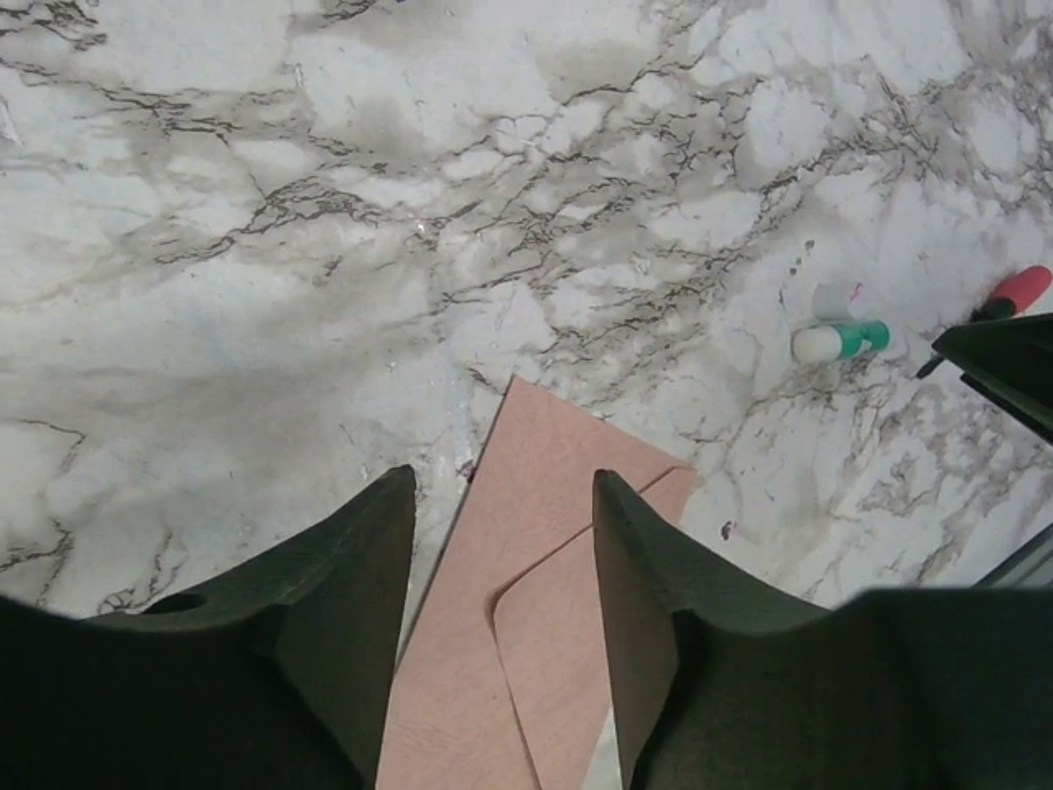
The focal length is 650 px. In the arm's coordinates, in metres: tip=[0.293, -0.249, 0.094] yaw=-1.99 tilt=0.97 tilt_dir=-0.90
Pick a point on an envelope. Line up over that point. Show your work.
Envelope: at (492, 659)
Spot straight below the gripper: (375, 448)
Offset right in the image: about 0.046 m
Offset up in the image: about -0.086 m
Image right, in the arm's axes = (cos(yaw), sin(yaw)) = (cos(-1.99), sin(-1.99)) = (-0.407, -0.913)
Image up, in the arm's axes = (-sin(yaw), cos(yaw)) = (0.913, -0.407)
Move = offset right * image right + offset up * image up = 0.046 * (-0.407, -0.913) + (-0.086) * (0.913, -0.407) = (-0.097, -0.007) m
Goal = tip + move = (0.293, -0.249) + (-0.097, -0.007) = (0.196, -0.256) m
Length of the move = sqrt((-0.097)^2 + (-0.007)^2) = 0.097 m
Lined up to begin with (within 0.02 m)? 0.097 >= 0.02, so no
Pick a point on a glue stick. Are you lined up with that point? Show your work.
Glue stick: at (841, 341)
Spot straight below the gripper: (375, 448)
Offset right in the image: about 0.240 m
Offset up in the image: about 0.040 m
Image right, in the arm's axes = (cos(yaw), sin(yaw)) = (cos(-1.99), sin(-1.99)) = (-0.407, -0.913)
Image up, in the arm's axes = (-sin(yaw), cos(yaw)) = (0.913, -0.407)
Move = offset right * image right + offset up * image up = 0.240 * (-0.407, -0.913) + 0.040 * (0.913, -0.407) = (-0.061, -0.235) m
Goal = tip + move = (0.293, -0.249) + (-0.061, -0.235) = (0.232, -0.484) m
Length of the move = sqrt((-0.061)^2 + (-0.235)^2) = 0.243 m
Lined up (within 0.02 m)? 0.243 >= 0.02, so no
